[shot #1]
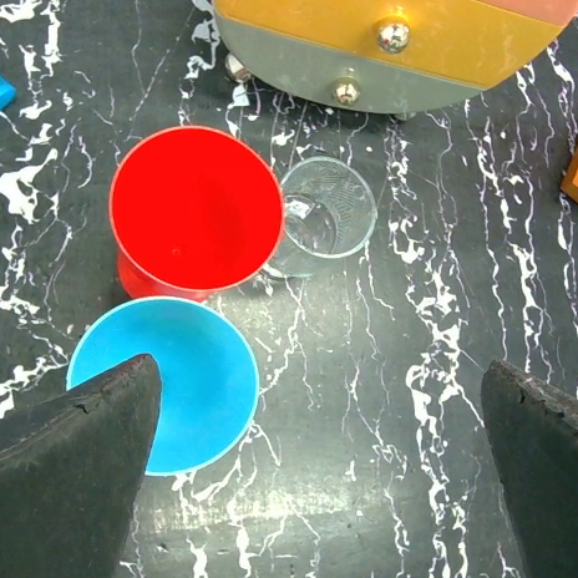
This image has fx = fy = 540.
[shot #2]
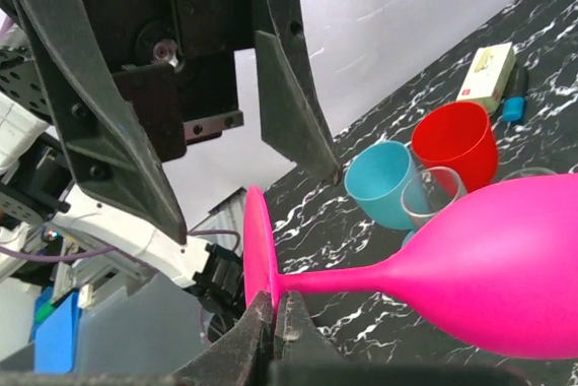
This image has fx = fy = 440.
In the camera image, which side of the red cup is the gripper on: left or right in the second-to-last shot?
right
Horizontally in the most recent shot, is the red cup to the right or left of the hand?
right
